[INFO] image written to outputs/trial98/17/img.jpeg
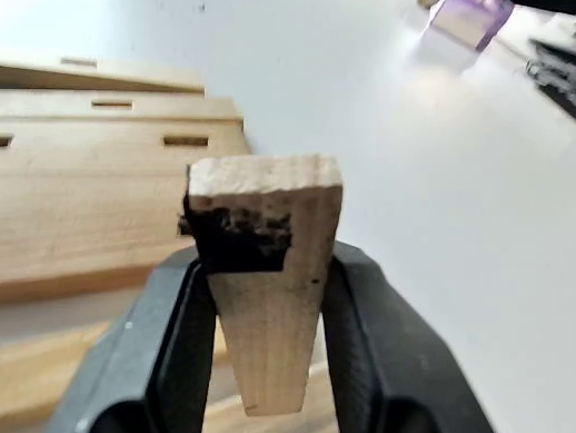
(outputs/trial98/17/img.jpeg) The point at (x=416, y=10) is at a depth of 25.4 in.
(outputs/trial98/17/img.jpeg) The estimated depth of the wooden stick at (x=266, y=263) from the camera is 3.0 in.
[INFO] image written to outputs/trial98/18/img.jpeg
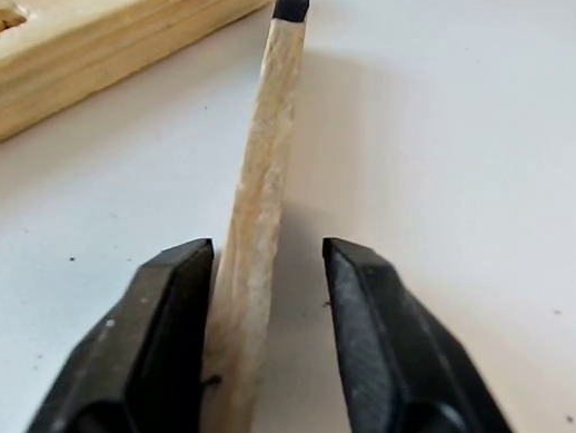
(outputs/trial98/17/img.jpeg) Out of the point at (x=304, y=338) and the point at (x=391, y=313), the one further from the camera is the point at (x=304, y=338).
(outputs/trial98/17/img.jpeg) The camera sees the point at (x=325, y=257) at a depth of 3.0 in.
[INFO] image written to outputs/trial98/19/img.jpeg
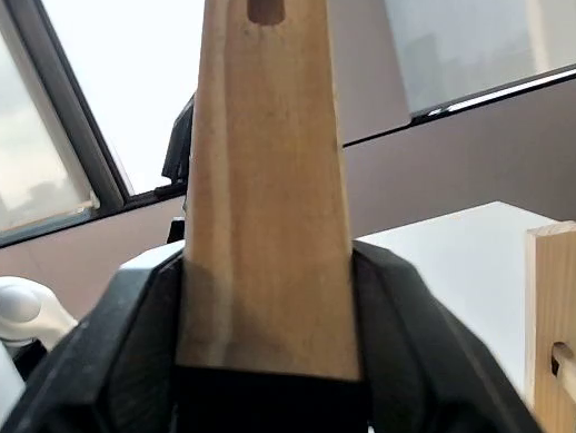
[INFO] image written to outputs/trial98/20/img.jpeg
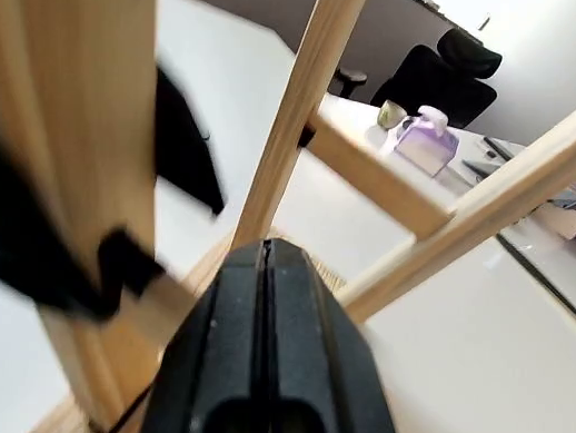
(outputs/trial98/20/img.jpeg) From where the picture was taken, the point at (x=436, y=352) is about 12.9 in away.
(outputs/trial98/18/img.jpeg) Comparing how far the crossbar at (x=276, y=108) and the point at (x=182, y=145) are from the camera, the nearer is the crossbar at (x=276, y=108).
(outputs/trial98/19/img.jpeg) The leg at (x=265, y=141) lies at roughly 3.6 in from the camera.
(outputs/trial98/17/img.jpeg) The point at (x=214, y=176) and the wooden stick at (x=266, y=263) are 0.9 in apart.
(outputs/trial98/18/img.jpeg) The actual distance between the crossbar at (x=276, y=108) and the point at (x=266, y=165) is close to 0.8 in.
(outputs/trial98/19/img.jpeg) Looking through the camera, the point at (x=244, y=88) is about 3.7 in away.
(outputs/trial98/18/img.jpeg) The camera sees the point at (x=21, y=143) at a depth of 4.7 in.
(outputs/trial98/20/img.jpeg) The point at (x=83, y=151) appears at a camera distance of 2.6 in.
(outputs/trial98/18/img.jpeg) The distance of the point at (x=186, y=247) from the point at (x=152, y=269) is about 0.6 in.
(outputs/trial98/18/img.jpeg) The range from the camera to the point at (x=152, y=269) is 2.8 in.
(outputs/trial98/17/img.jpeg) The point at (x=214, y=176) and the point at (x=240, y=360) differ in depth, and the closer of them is the point at (x=214, y=176).
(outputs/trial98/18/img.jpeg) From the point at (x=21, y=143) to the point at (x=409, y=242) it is 5.5 in.
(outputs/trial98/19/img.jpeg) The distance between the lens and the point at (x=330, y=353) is 3.0 in.
